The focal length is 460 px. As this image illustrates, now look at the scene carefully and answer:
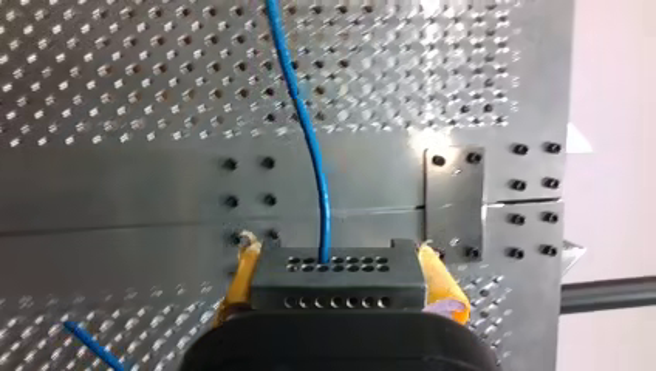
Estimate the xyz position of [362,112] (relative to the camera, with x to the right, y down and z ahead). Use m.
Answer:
(0.027, -0.070, 0.377)

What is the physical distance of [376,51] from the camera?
372mm

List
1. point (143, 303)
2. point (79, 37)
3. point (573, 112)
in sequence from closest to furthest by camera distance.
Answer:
point (79, 37)
point (143, 303)
point (573, 112)

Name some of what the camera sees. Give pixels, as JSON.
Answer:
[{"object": "blue cable", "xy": [308, 132]}]

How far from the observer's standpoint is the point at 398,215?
1.291 feet

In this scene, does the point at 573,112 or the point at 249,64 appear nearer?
the point at 249,64

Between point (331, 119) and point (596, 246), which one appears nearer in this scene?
point (331, 119)

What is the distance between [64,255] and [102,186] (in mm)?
64

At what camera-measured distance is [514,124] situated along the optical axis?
15.45 inches

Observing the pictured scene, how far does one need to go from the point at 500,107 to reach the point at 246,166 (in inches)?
8.47

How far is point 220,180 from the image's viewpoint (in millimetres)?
373

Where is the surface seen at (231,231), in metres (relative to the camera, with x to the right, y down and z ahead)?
(-0.081, 0.027, 0.380)

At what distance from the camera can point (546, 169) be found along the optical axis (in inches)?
15.80

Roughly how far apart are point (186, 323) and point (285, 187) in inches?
5.52

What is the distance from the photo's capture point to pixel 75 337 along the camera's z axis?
37.9 centimetres

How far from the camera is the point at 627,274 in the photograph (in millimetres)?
470

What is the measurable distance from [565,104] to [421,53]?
13.2cm

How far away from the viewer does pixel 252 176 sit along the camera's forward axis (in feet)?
1.232
